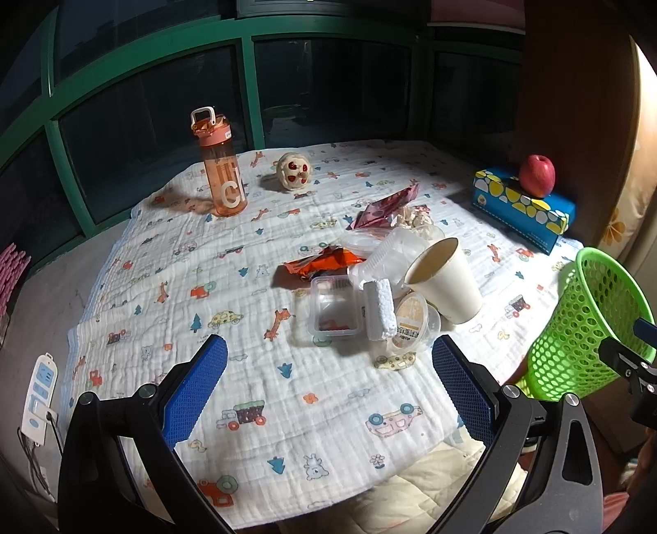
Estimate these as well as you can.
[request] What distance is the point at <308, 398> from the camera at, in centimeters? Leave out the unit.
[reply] 23.1
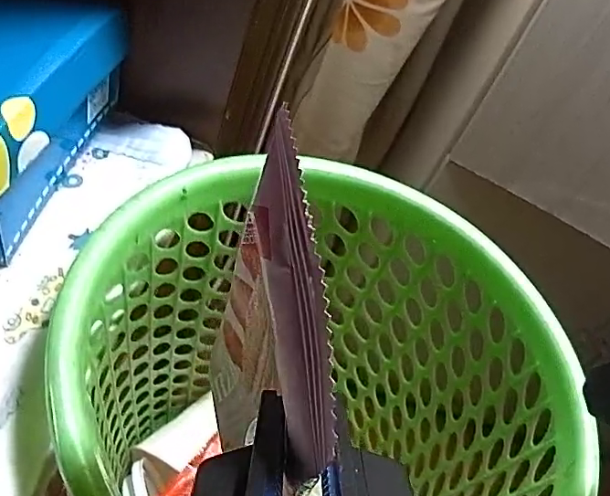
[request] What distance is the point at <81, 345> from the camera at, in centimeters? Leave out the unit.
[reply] 20.7
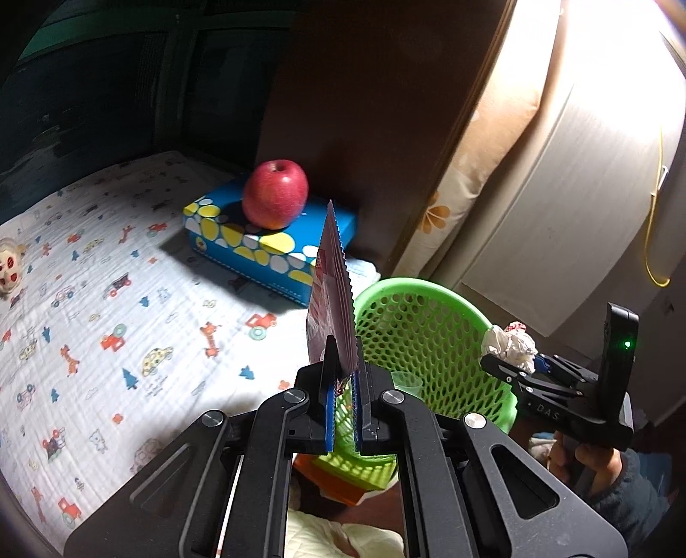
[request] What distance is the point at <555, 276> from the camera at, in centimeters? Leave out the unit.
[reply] 52.6
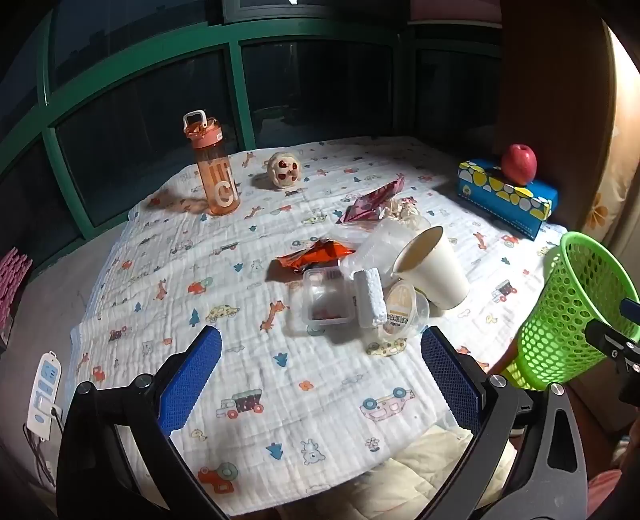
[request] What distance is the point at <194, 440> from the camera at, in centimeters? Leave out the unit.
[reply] 18.1
